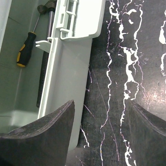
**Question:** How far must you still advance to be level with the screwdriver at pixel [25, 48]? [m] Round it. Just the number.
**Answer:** 0.18

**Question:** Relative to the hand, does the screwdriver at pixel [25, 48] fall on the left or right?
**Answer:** left

